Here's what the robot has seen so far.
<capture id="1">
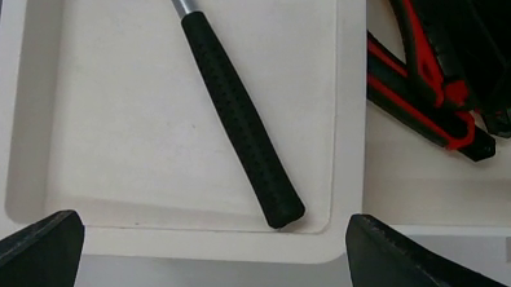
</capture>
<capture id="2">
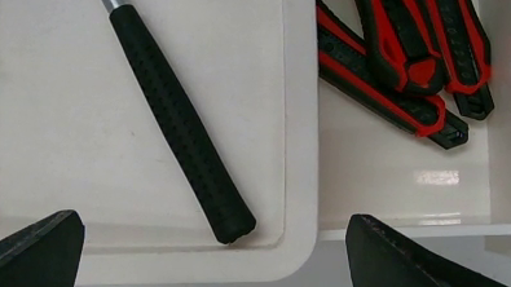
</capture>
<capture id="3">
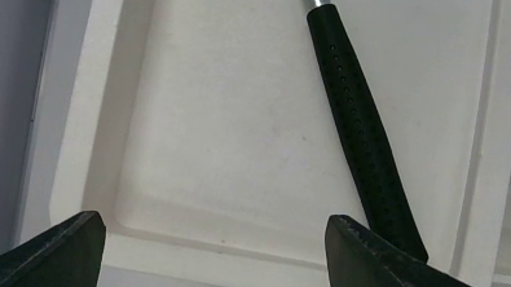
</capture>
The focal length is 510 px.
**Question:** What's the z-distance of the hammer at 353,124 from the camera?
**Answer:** Roughly 0.229 metres.

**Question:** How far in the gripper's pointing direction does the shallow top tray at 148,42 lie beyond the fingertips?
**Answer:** 0.128 metres.

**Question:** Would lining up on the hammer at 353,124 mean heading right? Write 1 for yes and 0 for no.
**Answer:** 1

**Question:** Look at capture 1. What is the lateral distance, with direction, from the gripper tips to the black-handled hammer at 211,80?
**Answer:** About 0.006 metres left.

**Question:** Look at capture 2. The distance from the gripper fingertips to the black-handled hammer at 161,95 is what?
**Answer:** 0.110 metres away.

